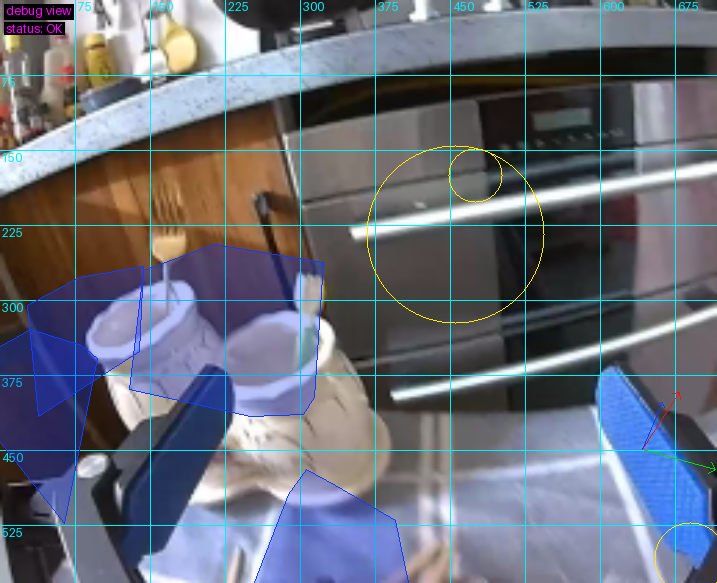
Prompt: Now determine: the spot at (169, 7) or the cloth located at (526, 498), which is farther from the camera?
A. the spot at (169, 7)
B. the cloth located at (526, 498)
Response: A

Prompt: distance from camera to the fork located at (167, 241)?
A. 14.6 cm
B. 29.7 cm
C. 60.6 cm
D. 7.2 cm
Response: B

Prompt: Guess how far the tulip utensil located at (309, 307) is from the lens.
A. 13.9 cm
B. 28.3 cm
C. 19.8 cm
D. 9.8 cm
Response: B

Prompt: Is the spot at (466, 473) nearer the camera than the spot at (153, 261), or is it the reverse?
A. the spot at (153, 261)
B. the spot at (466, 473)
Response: B

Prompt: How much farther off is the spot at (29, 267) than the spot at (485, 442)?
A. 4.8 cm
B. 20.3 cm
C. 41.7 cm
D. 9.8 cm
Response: B

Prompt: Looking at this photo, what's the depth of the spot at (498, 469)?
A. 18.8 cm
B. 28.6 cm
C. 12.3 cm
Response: B

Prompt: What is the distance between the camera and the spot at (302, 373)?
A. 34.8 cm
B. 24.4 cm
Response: B

